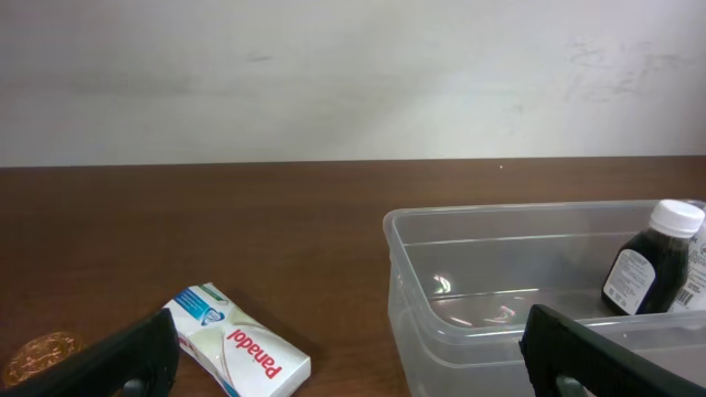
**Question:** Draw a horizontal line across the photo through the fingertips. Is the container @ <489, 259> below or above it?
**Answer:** above

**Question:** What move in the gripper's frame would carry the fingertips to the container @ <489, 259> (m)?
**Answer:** 0.124 to the right, then 0.122 down, then 0.199 forward

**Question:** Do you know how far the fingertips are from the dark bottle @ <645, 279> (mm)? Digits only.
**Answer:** 325

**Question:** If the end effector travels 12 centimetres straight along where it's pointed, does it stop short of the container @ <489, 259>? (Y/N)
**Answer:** Y

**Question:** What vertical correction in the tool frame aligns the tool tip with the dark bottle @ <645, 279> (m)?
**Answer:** 0.122 down

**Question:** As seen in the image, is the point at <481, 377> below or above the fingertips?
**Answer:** below

